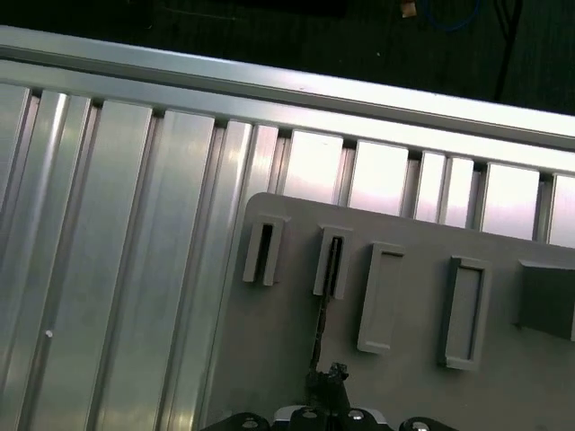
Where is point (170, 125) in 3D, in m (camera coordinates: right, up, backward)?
(-0.069, 0.057, -0.211)

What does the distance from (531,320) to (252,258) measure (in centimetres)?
14.6

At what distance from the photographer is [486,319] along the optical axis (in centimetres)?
19.4

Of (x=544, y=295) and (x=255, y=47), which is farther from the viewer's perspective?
(x=255, y=47)

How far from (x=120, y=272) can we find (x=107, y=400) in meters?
0.074

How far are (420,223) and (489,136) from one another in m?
0.072

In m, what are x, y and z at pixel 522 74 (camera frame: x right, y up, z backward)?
(0.724, 0.449, -1.078)

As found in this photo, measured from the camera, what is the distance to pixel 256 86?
0.699ft

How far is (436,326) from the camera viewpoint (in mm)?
200

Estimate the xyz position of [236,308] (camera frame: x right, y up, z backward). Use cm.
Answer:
(-2.8, -5.0, -20.1)

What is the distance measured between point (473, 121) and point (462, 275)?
94mm

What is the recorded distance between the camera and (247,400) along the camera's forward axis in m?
0.198

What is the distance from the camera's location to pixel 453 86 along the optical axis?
106.2 cm

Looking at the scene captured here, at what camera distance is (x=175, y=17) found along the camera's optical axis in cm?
105.6

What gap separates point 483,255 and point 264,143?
14.3cm

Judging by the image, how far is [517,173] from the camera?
0.703 feet

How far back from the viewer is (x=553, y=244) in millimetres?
210

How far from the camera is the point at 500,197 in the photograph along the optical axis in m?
0.213

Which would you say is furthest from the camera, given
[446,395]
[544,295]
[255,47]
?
[255,47]

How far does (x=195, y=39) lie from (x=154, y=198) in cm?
101.4

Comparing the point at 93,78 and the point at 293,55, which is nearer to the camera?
the point at 93,78

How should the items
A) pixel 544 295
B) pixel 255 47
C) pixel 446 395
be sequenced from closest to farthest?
pixel 544 295, pixel 446 395, pixel 255 47

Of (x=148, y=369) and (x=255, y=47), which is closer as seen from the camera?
(x=148, y=369)
